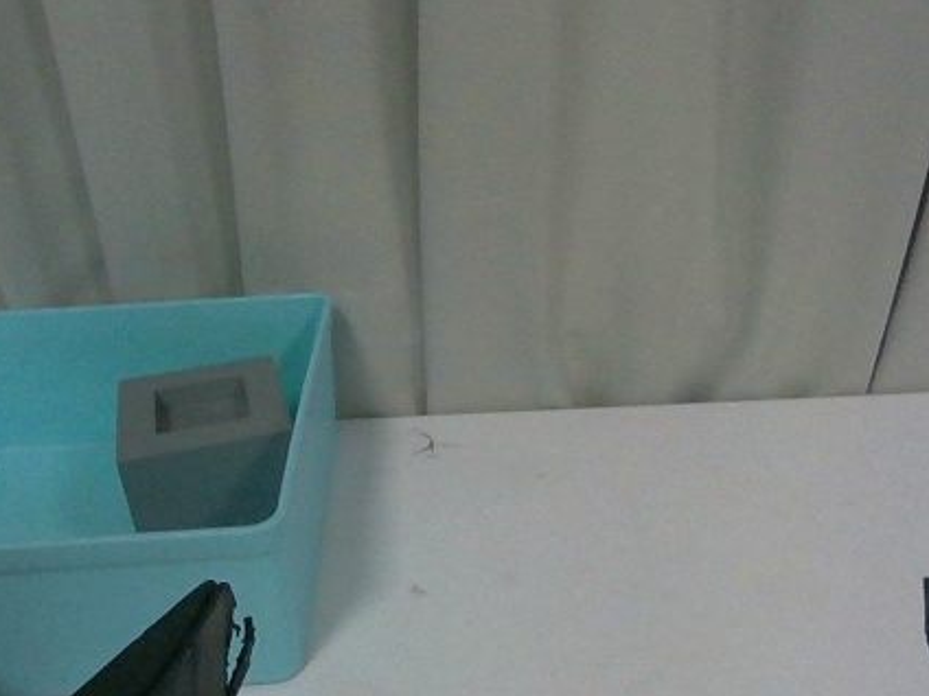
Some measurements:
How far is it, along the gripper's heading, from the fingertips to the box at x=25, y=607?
Looks like 0.198 meters.

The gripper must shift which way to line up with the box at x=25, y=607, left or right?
Left, I think.

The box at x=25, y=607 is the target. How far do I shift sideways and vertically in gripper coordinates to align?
The gripper should go 0.204 meters left and 0.195 meters down.

